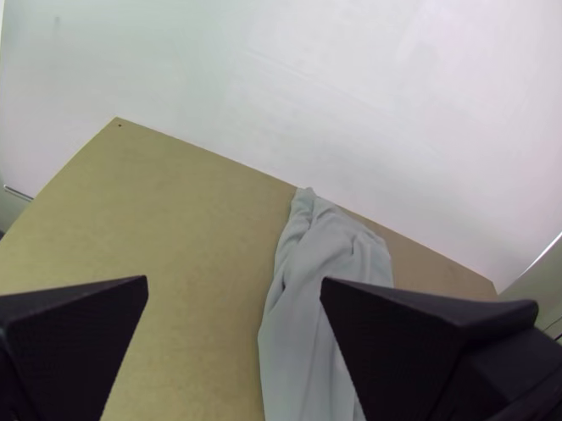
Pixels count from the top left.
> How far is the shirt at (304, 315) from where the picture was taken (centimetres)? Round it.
39
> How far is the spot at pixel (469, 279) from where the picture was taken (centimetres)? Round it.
74
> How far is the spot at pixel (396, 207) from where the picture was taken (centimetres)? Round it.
66
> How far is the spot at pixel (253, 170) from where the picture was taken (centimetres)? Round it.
58
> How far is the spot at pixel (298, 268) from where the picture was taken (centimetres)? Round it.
42
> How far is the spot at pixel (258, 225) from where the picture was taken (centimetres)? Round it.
48
